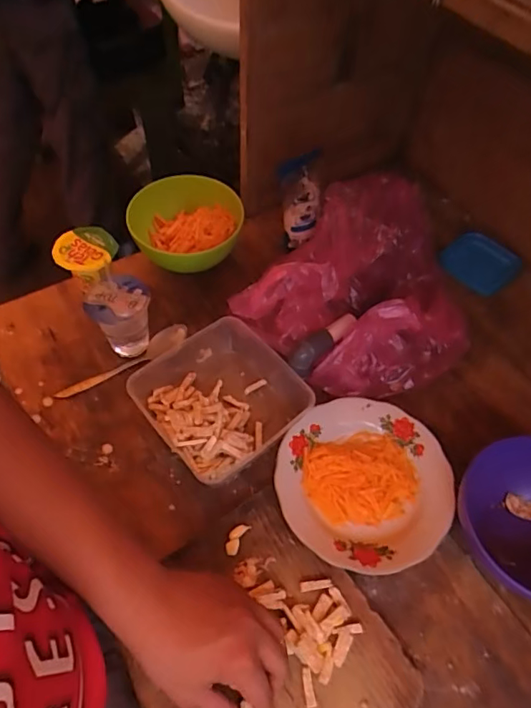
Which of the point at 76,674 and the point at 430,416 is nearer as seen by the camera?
the point at 76,674

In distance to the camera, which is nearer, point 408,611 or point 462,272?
point 408,611

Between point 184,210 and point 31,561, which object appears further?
point 184,210

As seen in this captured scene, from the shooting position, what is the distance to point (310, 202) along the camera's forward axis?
672mm

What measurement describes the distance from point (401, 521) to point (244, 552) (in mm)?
162

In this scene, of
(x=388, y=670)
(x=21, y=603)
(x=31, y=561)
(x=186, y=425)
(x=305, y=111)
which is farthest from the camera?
(x=305, y=111)

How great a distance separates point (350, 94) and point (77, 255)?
1.399 ft

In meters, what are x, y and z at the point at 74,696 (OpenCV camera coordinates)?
(-0.120, 0.215, 0.318)

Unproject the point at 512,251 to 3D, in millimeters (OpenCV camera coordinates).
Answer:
(368, -153, 751)

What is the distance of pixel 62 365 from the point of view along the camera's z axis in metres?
0.622

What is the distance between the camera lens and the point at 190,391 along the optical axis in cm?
58.3

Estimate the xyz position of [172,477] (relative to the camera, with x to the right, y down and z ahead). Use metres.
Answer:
(-0.102, 0.135, 0.551)

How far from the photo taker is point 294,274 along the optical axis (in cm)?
52.7

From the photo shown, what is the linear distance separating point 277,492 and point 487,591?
22.5 centimetres

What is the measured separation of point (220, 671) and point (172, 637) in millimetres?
42

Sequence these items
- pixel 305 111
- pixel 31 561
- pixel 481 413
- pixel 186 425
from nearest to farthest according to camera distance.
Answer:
pixel 31 561 < pixel 186 425 < pixel 481 413 < pixel 305 111

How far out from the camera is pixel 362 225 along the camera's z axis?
2.012 feet

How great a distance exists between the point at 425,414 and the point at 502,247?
31.6cm

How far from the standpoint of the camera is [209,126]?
2.030 metres

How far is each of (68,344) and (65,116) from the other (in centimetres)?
85.5

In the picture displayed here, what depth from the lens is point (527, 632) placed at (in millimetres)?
475

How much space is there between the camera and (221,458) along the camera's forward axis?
53.7 cm

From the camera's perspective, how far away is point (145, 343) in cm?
63.3
